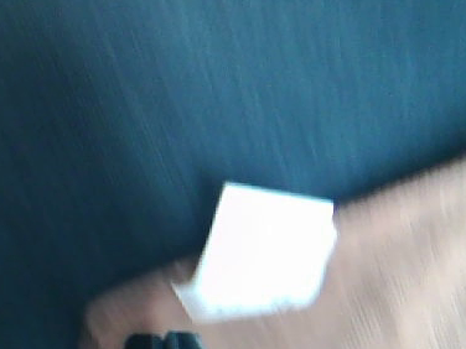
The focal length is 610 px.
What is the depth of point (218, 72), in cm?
16.7
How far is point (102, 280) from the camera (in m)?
0.16
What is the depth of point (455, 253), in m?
0.18
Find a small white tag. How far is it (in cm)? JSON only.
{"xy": [270, 241], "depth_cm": 17.2}
